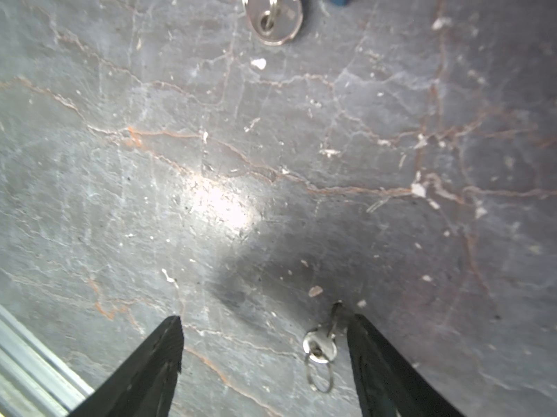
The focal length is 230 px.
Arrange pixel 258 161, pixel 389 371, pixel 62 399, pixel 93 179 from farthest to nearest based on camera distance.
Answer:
pixel 62 399 > pixel 93 179 > pixel 258 161 > pixel 389 371

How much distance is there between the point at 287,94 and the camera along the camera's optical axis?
3.40 inches

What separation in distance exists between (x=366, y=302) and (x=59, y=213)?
0.551 ft

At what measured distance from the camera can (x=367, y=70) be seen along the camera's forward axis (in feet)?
0.259

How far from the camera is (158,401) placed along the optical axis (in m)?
0.079

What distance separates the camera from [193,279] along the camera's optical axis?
0.117m

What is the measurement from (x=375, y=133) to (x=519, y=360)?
9.4 centimetres

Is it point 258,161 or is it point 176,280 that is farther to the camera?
point 176,280

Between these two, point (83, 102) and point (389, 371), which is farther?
point (83, 102)

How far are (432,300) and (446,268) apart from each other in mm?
13

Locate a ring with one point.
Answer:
[320, 345]

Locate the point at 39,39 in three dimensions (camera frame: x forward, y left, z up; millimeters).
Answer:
(104, 116, 77)

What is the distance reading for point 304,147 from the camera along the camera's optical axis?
3.53 inches

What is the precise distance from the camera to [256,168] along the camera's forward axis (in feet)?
0.314

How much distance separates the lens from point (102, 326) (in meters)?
0.141

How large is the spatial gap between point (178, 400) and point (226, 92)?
0.536 feet

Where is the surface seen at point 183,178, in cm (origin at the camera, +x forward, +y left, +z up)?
(10.5, 4.4, 1.3)

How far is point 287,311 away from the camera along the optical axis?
0.109 meters
